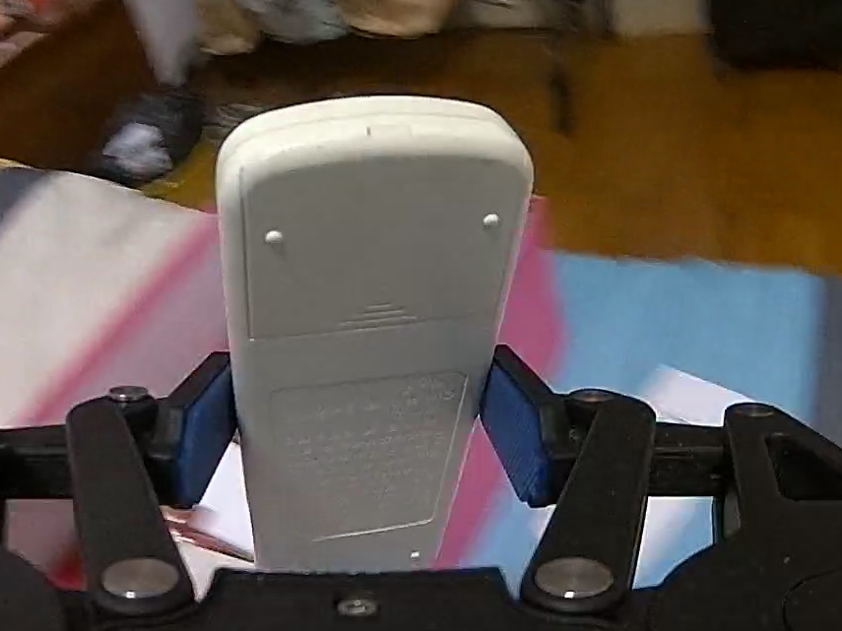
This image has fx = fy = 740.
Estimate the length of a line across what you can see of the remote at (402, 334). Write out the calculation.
Real span: about 4.3 cm
Edges: (228, 334), (497, 334)
Span in pixels = 497 - 228 = 269 px
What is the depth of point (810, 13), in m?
1.196
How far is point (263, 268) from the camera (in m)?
0.103
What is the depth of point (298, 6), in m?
1.616
